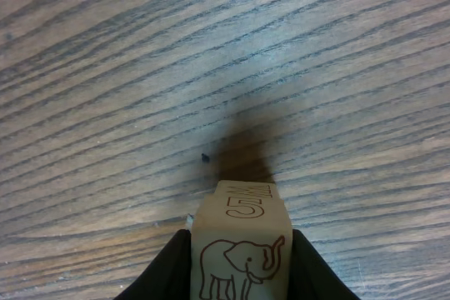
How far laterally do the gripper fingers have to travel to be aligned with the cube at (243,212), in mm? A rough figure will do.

right by 5

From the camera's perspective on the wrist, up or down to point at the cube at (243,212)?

up

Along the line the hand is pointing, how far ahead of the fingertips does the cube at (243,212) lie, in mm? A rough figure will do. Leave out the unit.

6

